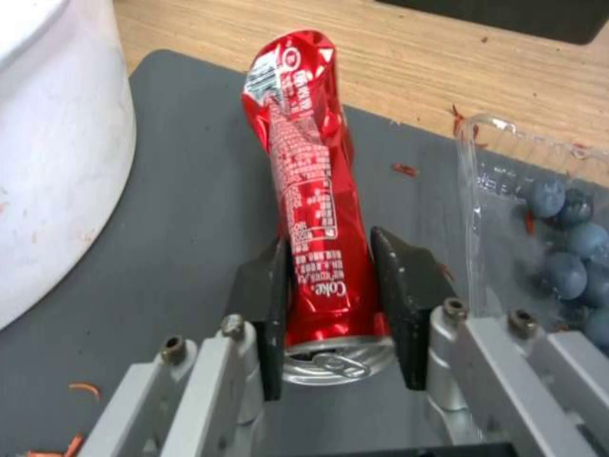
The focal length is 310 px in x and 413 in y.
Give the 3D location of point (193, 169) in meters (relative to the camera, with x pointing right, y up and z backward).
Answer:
(-0.071, 0.030, -0.196)

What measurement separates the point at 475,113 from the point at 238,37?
202 mm

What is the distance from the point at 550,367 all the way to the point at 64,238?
17.9 centimetres

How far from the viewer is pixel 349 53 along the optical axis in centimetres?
26.4

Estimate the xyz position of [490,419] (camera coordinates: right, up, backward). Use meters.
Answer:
(0.041, -0.031, -0.067)

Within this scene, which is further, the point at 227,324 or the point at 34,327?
the point at 34,327

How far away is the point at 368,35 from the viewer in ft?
0.915

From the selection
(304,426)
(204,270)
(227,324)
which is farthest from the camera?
(204,270)

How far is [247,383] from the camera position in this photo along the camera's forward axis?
8.5 cm

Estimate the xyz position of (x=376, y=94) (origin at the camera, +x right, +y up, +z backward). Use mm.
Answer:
(57, 81, -243)

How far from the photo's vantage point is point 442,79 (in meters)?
0.256

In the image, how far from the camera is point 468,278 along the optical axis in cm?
17.1

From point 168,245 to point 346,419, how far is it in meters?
0.116

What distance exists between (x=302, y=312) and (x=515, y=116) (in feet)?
0.743

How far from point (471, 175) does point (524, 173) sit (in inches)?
1.57

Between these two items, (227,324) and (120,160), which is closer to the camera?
(227,324)

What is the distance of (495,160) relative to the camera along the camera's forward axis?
21.4 cm

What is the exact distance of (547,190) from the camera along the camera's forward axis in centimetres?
18.6

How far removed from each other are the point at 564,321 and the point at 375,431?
0.356 feet

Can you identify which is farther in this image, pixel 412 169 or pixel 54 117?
pixel 412 169

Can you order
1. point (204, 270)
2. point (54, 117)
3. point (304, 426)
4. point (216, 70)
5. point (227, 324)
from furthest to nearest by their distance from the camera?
point (216, 70), point (204, 270), point (304, 426), point (54, 117), point (227, 324)

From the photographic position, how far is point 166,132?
20.8 centimetres

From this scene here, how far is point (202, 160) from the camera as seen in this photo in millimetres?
200
